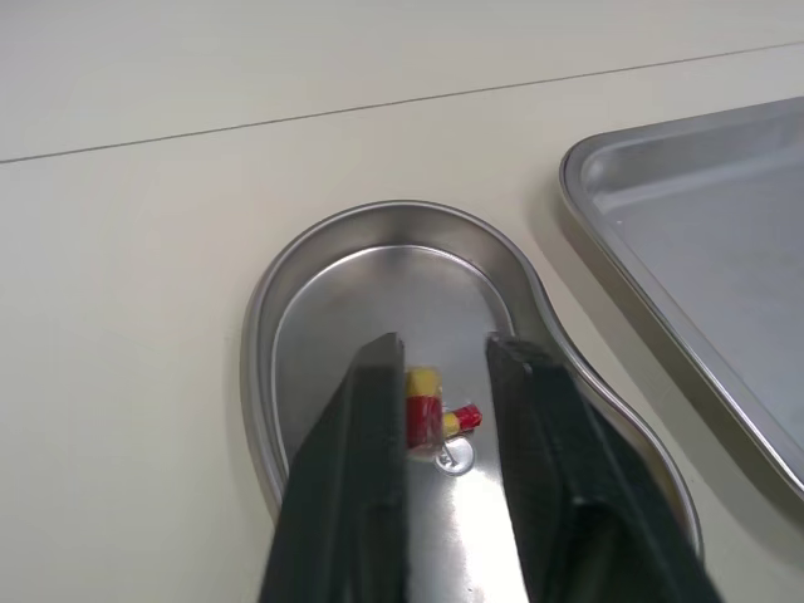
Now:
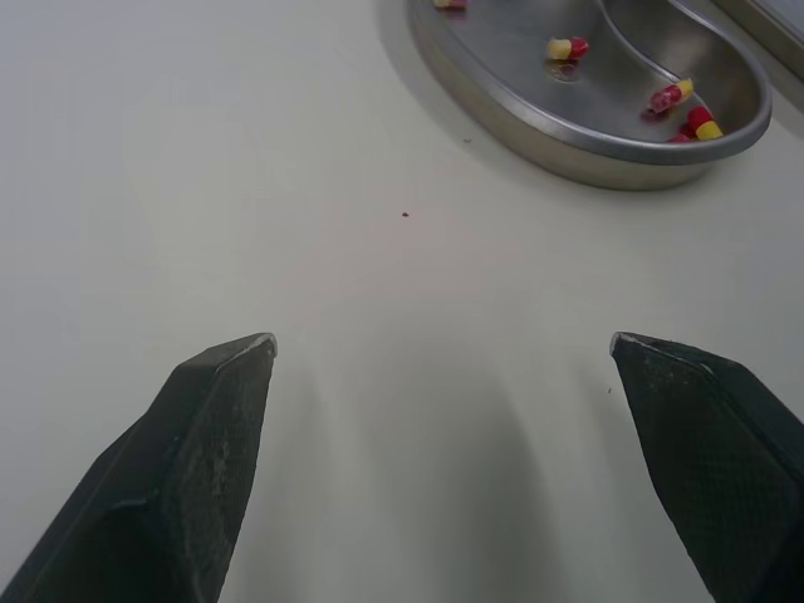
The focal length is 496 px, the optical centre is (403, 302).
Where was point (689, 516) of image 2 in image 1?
on the gripper
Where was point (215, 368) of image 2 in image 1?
on the gripper
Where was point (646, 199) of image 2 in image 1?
out of view
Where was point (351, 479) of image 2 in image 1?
out of view
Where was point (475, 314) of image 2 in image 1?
out of view
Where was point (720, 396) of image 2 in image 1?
on the gripper
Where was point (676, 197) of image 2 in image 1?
out of view
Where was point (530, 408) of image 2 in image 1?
out of view
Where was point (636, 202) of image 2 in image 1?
out of view
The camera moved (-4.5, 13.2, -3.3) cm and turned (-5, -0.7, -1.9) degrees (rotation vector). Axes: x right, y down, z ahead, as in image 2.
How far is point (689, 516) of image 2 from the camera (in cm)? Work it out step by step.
Match in image 1: it moves with the camera, so can't triangulate
Estimated depth: about 7.7 cm
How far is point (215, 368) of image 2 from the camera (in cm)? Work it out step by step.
Match in image 1: it moves with the camera, so can't triangulate
Estimated depth: about 7.4 cm
